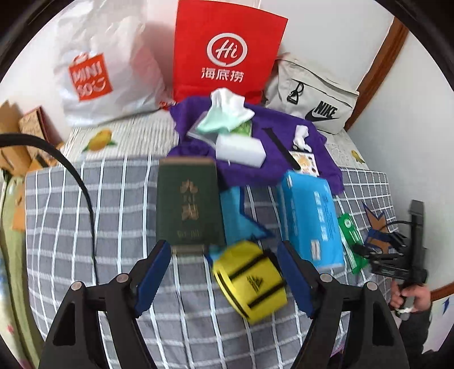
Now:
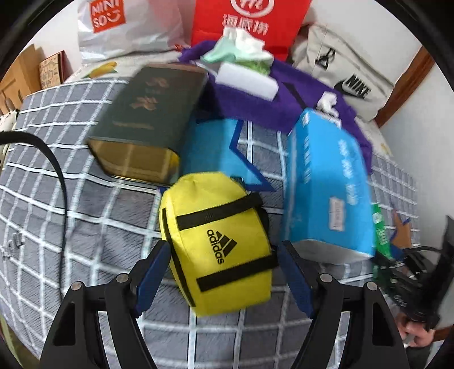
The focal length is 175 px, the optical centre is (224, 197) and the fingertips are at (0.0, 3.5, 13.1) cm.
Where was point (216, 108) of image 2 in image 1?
[222, 181]
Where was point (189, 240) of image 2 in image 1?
[238, 285]
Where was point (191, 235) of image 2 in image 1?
[238, 282]
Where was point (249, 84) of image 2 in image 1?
[244, 156]
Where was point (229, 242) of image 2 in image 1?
[259, 279]
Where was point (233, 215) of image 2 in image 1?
[257, 264]
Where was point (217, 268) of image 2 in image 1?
[255, 296]
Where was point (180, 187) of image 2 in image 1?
[224, 257]
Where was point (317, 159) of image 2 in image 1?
[300, 213]
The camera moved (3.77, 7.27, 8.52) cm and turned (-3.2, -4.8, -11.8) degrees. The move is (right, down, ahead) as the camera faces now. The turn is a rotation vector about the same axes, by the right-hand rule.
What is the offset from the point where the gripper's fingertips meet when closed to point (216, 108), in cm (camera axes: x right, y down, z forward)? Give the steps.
Same point in image 1: (222, 181)
Lens distortion: too large to triangulate
Estimated depth ≈ 19.1 cm
Right of the camera ≈ -0.9 cm
Down from the camera ≈ -10.7 cm
Offset = (right, down, depth) − fingertips = (-0.9, -10.7, 19.1) − (0.0, 3.5, 13.1) = (-0.9, -14.2, 6.0) cm
Between the fingers? no
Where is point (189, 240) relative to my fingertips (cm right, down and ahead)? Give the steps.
Same point in image 1: (238, 285)
Lens distortion: small
With the camera's turn undone = (238, 285) rotated by (3.2, 4.8, 11.8) degrees = (235, 276)
Parallax in x = 235 − 189 = 46 px
Pixels from centre = 235 − 224 = 11 px
Depth = (focal length × move right − pixels from centre × move ahead) / parallax = (175 × 3.77 − 11 × 8.52) / 46 = (659.75 − 93.72) / 46 = 566.03 / 46 = 12.3 cm
Right of the camera = (x − centre x) × depth / focal length = (189 − 224) × 12.3 / 175 = -2.5 cm
Down from the camera = (y − centre y) × depth / focal length = (240 − 197) × 12.3 / 175 = 3.0 cm
Offset = (right, down, depth) − fingertips = (-2.5, 3.0, 12.3) − (0.0, 3.5, 13.1) = (-2.5, -0.5, -0.8) cm
Between the fingers? maybe
